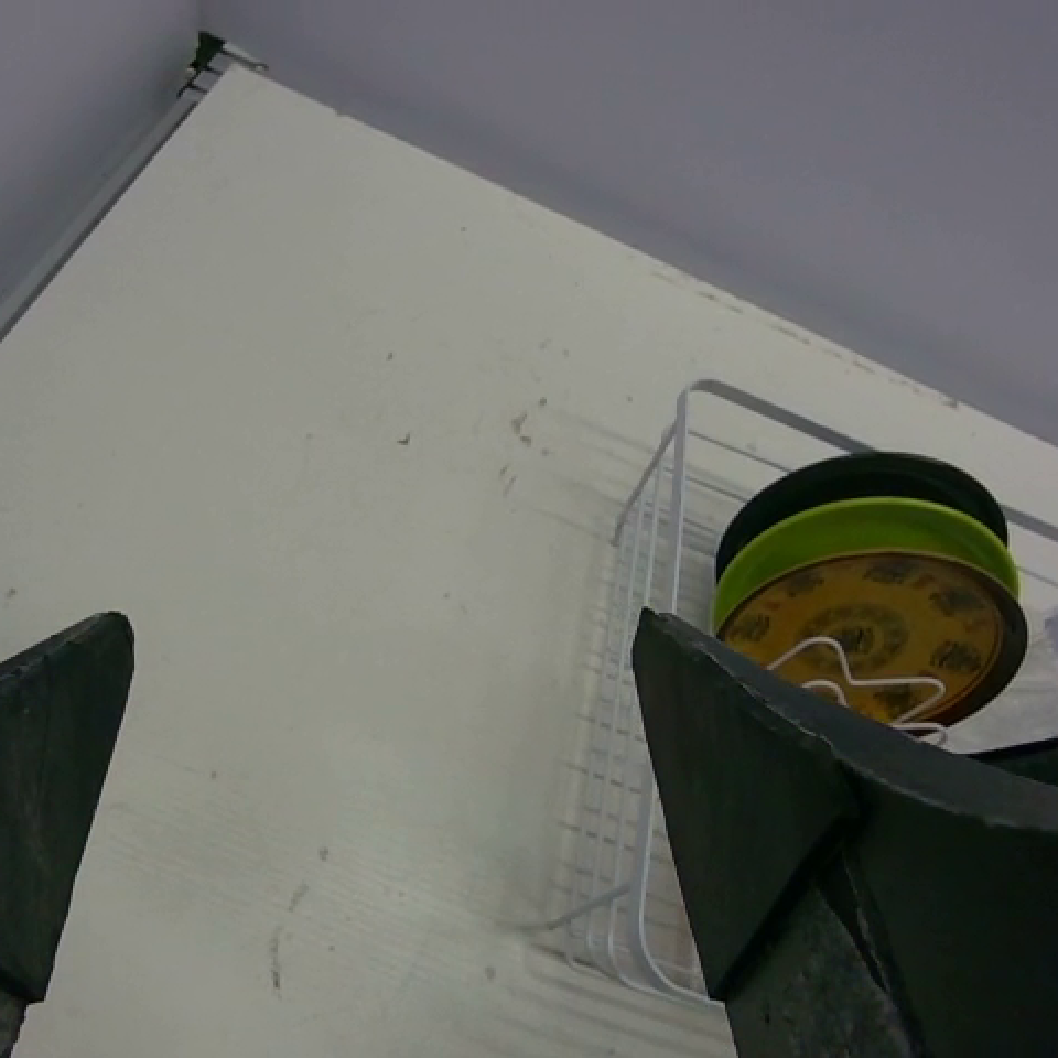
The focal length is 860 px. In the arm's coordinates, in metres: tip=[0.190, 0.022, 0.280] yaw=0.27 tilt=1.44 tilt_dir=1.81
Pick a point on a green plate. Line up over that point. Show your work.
Green plate: at (880, 523)
Spot straight below the gripper: (216, 935)
Error right in the picture ≈ 0.282 m
Error up in the picture ≈ 0.175 m
Picture right, in the arm's axes = (cos(yaw), sin(yaw)) = (cos(0.27), sin(0.27)) = (0.964, 0.267)
Picture up, in the arm's axes = (-sin(yaw), cos(yaw)) = (-0.267, 0.964)
Move = error right · picture right + error up · picture up = 0.282 · (0.964, 0.267) + 0.175 · (-0.267, 0.964) = (0.225, 0.244) m
New position = tip + move = (0.190, 0.022) + (0.225, 0.244) = (0.415, 0.266) m
Distance to move = √(0.225² + 0.244²) = 0.332 m
Lined up before the move (within 0.02 m)? 0.332 ≥ 0.02, so no
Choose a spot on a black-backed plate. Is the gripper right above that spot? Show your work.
Black-backed plate: at (860, 474)
Spot straight below the gripper: (216, 935)
Error right in the picture ≈ 0.283 m
Error up in the picture ≈ 0.207 m
Picture right, in the arm's axes = (cos(yaw), sin(yaw)) = (cos(0.27), sin(0.27)) = (0.964, 0.267)
Picture up, in the arm's axes = (-sin(yaw), cos(yaw)) = (-0.267, 0.964)
Move = error right · picture right + error up · picture up = 0.283 · (0.964, 0.267) + 0.207 · (-0.267, 0.964) = (0.218, 0.275) m
New position = tip + move = (0.190, 0.022) + (0.218, 0.275) = (0.408, 0.297) m
Distance to move = √(0.218² + 0.275²) = 0.351 m
Lined up (within 0.02 m)? 0.351 ≥ 0.02, so no
